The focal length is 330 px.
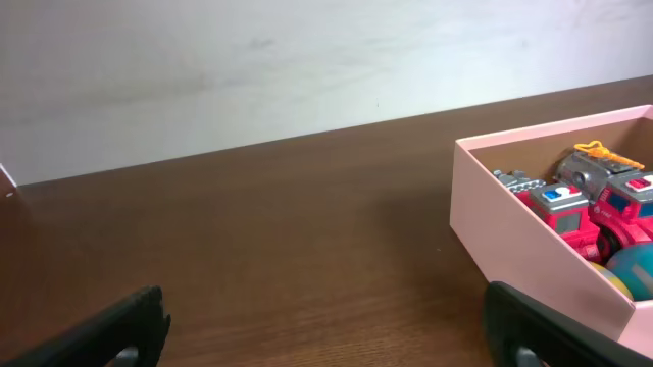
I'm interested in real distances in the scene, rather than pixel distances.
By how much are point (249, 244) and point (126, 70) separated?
1.283 feet

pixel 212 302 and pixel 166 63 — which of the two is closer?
pixel 212 302

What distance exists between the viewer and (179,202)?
1.607 ft

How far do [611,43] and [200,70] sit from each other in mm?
725

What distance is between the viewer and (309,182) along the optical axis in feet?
1.58

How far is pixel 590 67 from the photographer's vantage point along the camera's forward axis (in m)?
0.61

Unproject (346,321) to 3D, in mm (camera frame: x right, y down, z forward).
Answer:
(15, 117, 280)

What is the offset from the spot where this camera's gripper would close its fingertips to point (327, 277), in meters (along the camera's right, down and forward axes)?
(0.000, 0.058, 0.229)

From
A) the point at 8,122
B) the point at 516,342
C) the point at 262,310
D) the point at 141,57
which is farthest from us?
the point at 8,122

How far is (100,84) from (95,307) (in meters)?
0.40

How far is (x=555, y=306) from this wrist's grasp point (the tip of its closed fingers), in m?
0.18

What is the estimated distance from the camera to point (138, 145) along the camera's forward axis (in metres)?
0.61

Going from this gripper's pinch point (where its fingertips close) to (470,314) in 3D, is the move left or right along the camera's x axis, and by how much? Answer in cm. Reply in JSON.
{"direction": "right", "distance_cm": 11.7}

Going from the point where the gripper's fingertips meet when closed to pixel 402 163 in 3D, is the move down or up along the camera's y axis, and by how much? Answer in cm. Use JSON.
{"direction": "up", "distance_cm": 6.4}

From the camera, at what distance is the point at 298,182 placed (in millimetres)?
487

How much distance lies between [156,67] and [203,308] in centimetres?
42.4

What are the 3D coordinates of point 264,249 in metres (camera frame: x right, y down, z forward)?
(-0.072, 0.074, 0.375)

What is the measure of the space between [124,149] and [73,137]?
0.09 m

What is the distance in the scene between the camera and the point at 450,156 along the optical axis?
483mm

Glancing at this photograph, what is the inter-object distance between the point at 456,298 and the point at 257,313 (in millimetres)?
177

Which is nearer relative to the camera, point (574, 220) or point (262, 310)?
point (574, 220)

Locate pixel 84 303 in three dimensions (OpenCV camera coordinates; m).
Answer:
(-0.257, 0.125, 0.345)

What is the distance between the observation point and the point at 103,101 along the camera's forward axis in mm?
569

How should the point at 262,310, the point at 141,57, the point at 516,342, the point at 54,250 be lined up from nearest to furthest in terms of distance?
the point at 516,342 → the point at 262,310 → the point at 54,250 → the point at 141,57

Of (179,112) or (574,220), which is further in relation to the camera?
(179,112)

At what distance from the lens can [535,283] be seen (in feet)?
0.72

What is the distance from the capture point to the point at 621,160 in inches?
11.07
